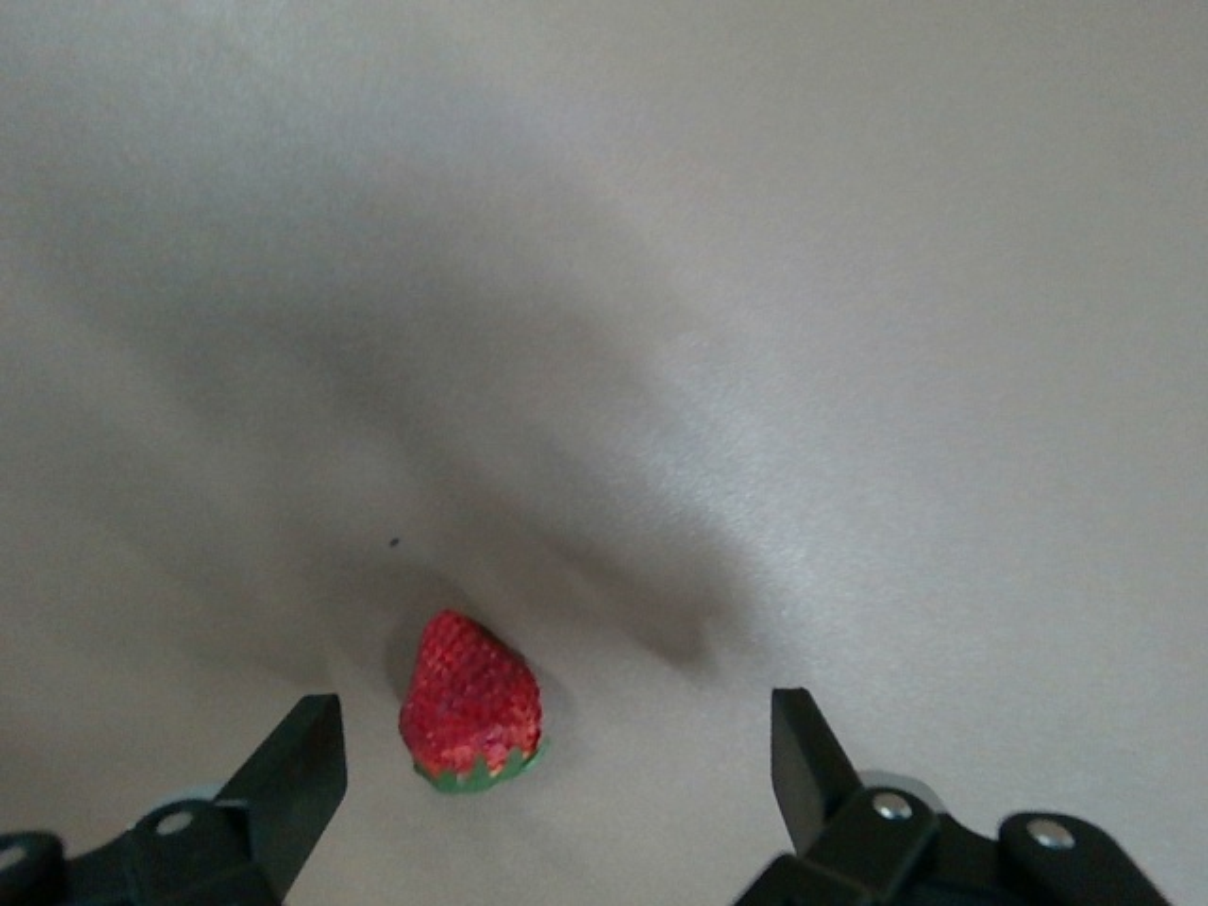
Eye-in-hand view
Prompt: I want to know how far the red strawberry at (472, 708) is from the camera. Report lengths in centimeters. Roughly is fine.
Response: about 15 cm

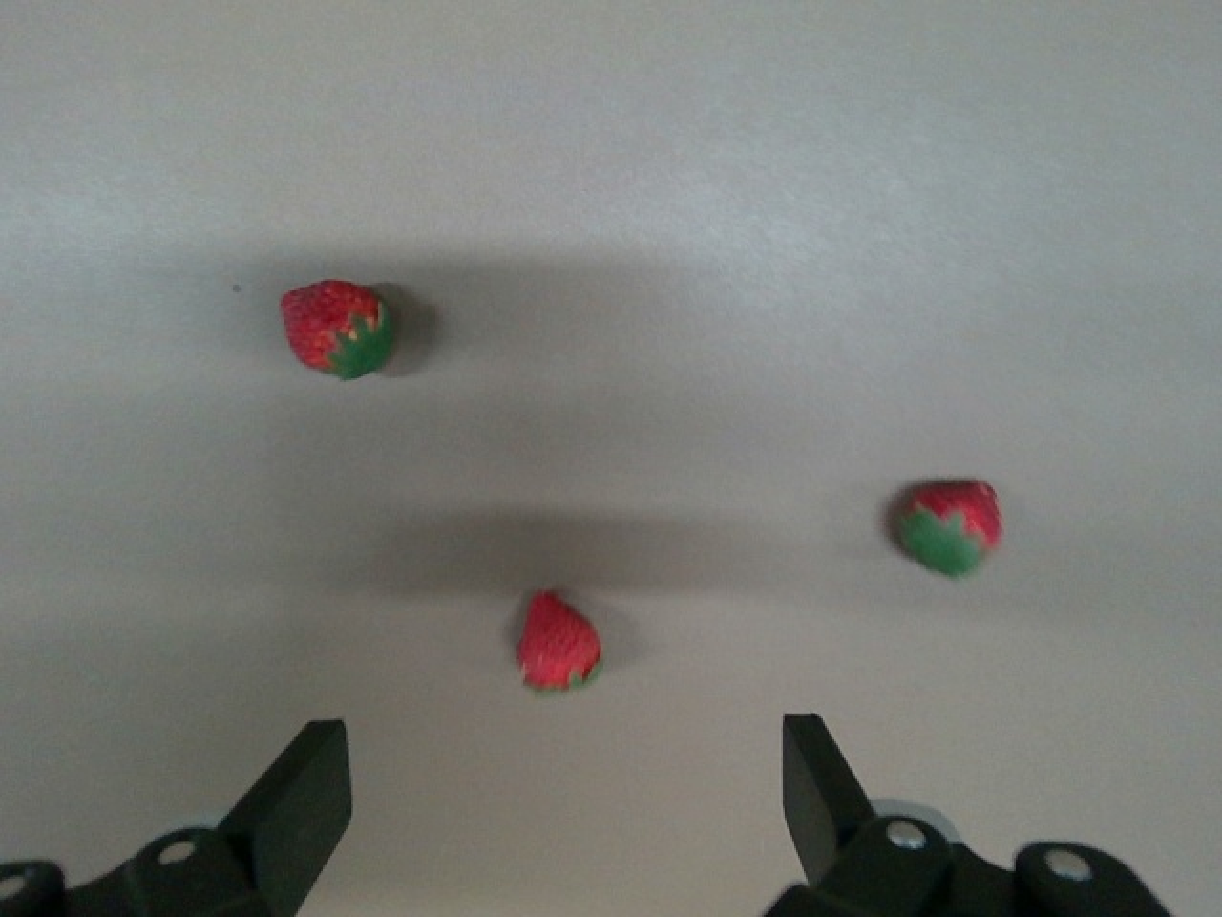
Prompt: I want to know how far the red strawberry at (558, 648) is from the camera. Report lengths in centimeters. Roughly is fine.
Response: about 26 cm

